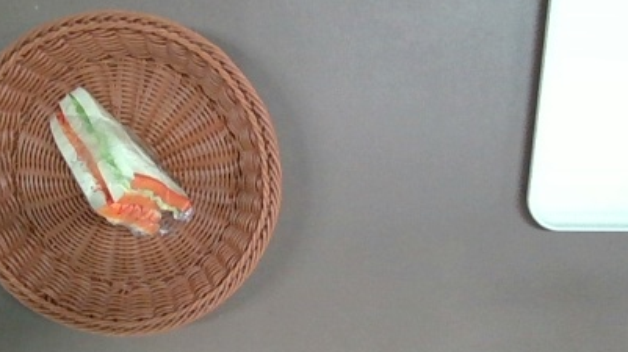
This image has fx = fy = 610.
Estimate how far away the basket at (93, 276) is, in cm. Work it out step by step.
Real size ≈ 29.3 cm
Edge pixels: (117, 11), (117, 334)
Size in pixels = 334 - 11 = 323 px
Depth = focal length * real size / size in pixels = 610 * 29.3 / 323 = 55.3 cm
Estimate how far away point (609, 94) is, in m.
0.578
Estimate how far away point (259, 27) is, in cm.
56.7
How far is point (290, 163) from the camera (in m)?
0.593
